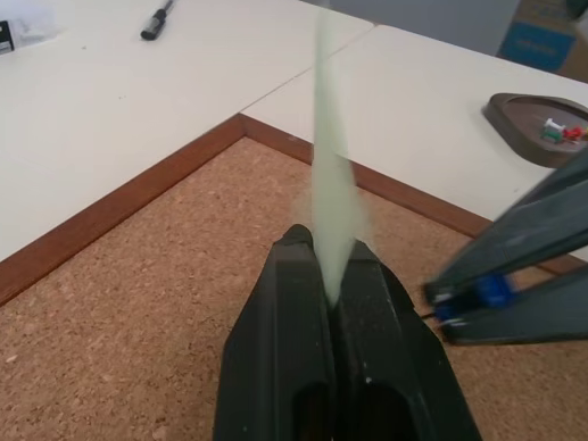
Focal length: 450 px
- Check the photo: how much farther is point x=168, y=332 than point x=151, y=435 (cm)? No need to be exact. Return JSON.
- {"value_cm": 3}
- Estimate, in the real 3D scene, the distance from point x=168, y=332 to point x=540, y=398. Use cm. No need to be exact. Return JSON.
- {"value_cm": 14}
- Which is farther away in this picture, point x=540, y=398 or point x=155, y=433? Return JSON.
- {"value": "point x=540, y=398"}
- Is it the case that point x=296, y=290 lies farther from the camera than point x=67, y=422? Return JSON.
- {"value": false}
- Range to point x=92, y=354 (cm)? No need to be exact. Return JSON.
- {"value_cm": 15}
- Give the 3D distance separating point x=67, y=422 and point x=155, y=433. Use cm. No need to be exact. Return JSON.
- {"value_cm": 3}
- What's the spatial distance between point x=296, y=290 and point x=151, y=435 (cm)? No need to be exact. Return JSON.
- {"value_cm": 10}
